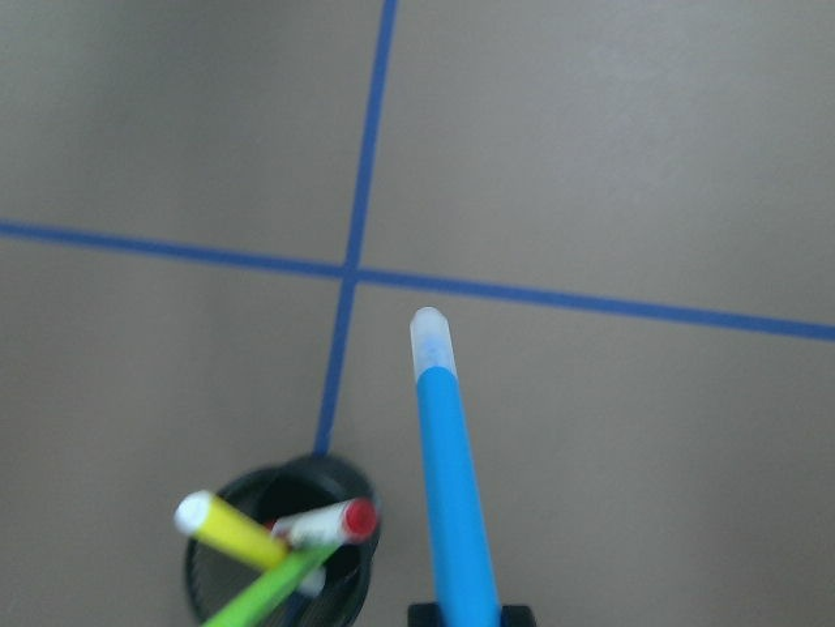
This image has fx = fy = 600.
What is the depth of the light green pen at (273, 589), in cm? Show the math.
Actual size ~ 1.5 cm
Edges: (261, 575), (282, 600)
Apparent size = sqrt((282 - 261)**2 + (600 - 575)**2) = 33 px
Depth = focal length * actual size / apparent size = 600 * 1.5 / 33 = 27.3 cm
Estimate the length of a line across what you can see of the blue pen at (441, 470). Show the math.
Actual size ~ 1.4 cm
Edges: (424, 473), (472, 465)
Apparent size = sqrt((472 - 424)**2 + (473 - 465)**2) = 49 px
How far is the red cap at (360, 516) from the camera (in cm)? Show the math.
Actual size ~ 1.9 cm
Edges: (360, 498), (360, 541)
Apparent size = 541 - 498 = 43 px
Depth = focal length * actual size / apparent size = 600 * 1.9 / 43 = 26.5 cm
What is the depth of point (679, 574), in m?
0.37
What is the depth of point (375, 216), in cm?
40.9
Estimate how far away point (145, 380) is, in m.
0.39
